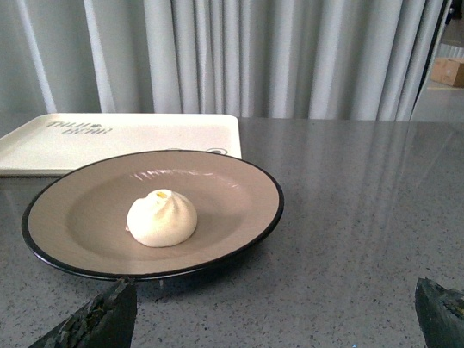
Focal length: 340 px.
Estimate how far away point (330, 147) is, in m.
0.575
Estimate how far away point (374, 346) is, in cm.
23.1
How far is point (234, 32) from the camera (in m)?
0.637
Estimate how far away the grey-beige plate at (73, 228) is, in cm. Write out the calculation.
Real size ≈ 21.0 cm
Edge pixels: (21, 228), (283, 202)
Size in pixels = √((283 - 21)² + (228 - 202)²) = 263 px
Depth = focal length · real size / size in pixels = 340 · 21.0 / 263 = 27.1 cm
